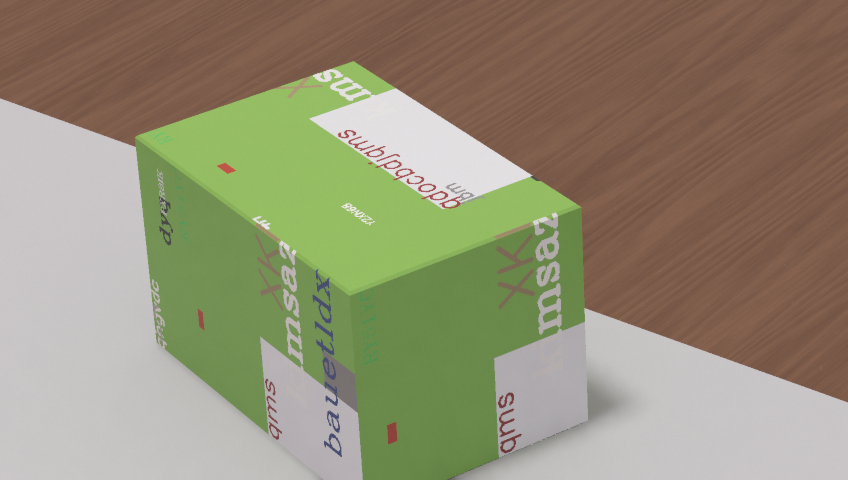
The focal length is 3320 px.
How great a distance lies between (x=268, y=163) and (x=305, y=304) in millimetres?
57

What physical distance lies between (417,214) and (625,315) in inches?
75.87

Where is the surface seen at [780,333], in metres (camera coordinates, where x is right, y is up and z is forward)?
(0.298, -0.078, 2.779)

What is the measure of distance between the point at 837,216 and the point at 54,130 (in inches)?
74.98

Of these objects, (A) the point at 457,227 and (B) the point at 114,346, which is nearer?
(A) the point at 457,227

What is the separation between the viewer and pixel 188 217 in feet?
3.066

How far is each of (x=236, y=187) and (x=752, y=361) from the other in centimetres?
185.7

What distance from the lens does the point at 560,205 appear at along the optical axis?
0.899 m

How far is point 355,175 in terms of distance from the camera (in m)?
0.920

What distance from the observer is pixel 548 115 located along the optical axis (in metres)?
3.142

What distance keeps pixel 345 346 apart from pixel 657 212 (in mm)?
2106

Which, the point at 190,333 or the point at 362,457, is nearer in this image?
the point at 362,457

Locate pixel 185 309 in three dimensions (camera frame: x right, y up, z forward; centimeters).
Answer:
(-6.9, -2.0, 95.7)

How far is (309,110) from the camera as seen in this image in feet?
3.135

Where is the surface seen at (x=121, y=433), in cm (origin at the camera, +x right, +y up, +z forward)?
(-8.6, -5.5, 94.1)

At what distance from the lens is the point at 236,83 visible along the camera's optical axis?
3233 mm

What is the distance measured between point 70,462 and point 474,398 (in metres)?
0.117

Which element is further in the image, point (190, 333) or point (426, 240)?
point (190, 333)

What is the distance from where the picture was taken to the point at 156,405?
0.953 metres

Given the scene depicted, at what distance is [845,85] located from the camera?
3.164 meters

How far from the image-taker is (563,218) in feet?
2.944
